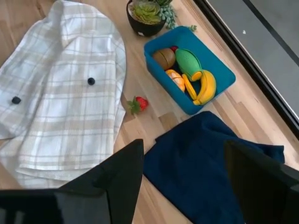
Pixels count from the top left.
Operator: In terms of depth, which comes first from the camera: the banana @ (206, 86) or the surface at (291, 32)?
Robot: The nearer one is the banana @ (206, 86).
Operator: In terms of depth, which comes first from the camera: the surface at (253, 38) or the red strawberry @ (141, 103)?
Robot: The nearer one is the red strawberry @ (141, 103).
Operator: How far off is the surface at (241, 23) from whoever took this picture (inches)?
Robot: Somewhere near 71.4 inches.
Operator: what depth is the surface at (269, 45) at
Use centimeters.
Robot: Somewhere near 173.2 centimeters.
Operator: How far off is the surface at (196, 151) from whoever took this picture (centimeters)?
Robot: I'd estimate 40.3 centimeters.
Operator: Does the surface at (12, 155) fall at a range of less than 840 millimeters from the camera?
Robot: Yes.
